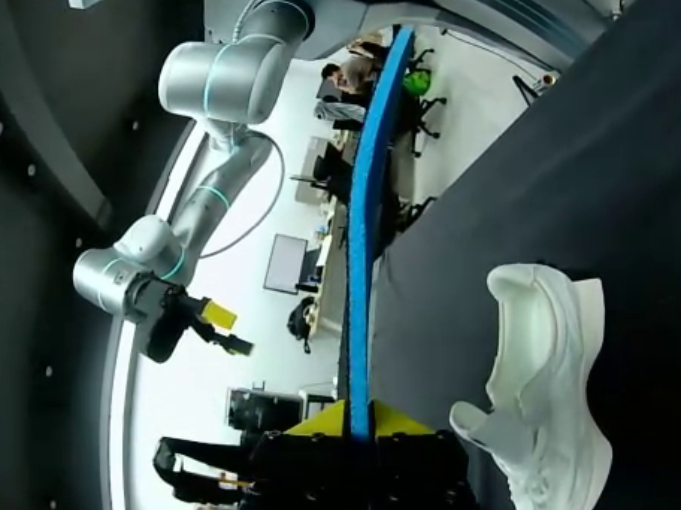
What depth does the camera see the surface at [441, 136] at?
259cm.
When you look at this picture and think about how far things are from the camera, which would you say is nearer, the surface at [484, 55] or the surface at [163, 345]?
The surface at [163, 345].
What's the distance from my viewpoint to the surface at [520, 386]?
21cm.
Please give distance of the surface at [163, 345] from the surface at [423, 63].
424cm.
How far would I have to move to get from the surface at [514, 108] to the surface at [441, 136] in a straight line?
108cm.
Compute the depth of the surface at [423, 63] in camera coordinates.
345cm.
